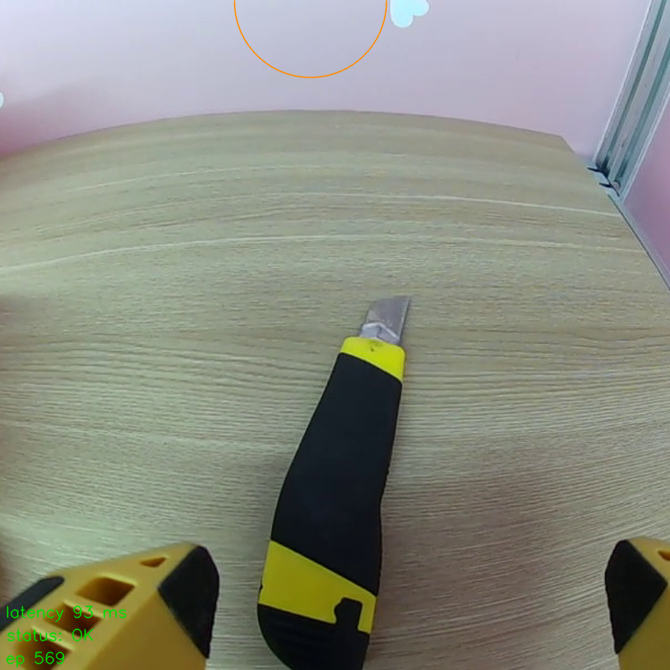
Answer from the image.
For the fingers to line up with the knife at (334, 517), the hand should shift 0.026 m left.
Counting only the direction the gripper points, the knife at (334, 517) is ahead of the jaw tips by 0.047 m.
